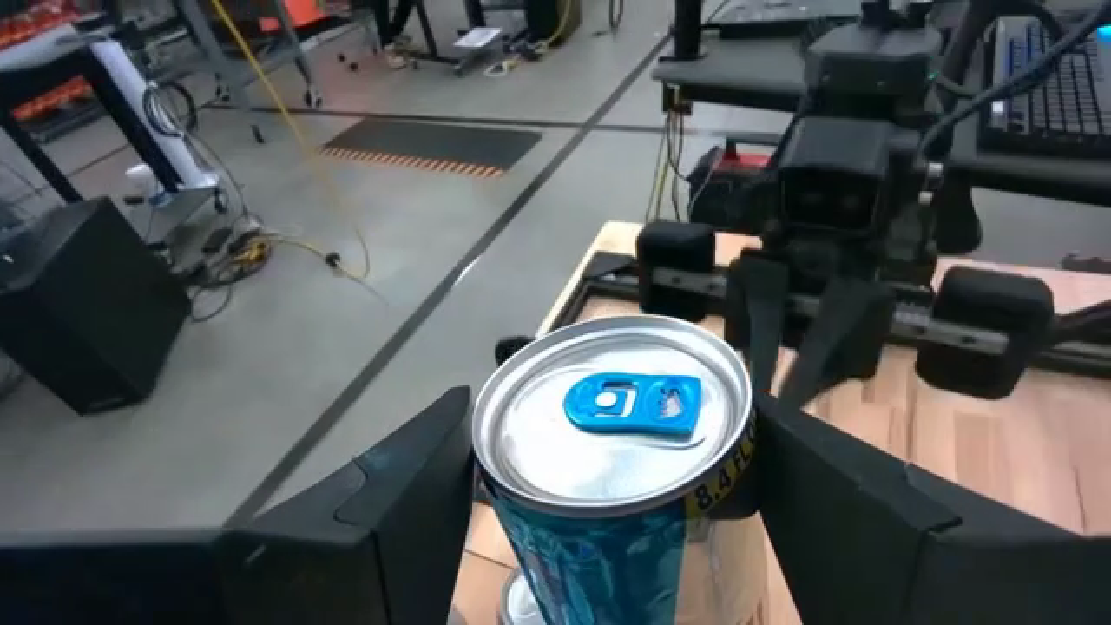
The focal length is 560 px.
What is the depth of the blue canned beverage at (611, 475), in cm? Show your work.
Physical size ≈ 4.3 cm
Endpoints: (486, 486), (747, 465)
Apparent size = √((747 - 486)² + (486 - 465)²) = 262 px
Distance from the camera = focal length × physical size / apparent size = 560 × 4.3 / 262 = 9.2 cm
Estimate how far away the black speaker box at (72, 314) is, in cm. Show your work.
Physical size ≈ 60.7 cm
Endpoints: (18, 361), (148, 251)
Apparent size = √((148 - 18)² + (361 - 251)²) = 170 px
Distance from the camera = focal length × physical size / apparent size = 560 × 60.7 / 170 = 200.0 cm
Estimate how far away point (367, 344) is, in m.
2.158
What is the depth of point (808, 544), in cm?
8.0
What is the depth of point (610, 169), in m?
2.871
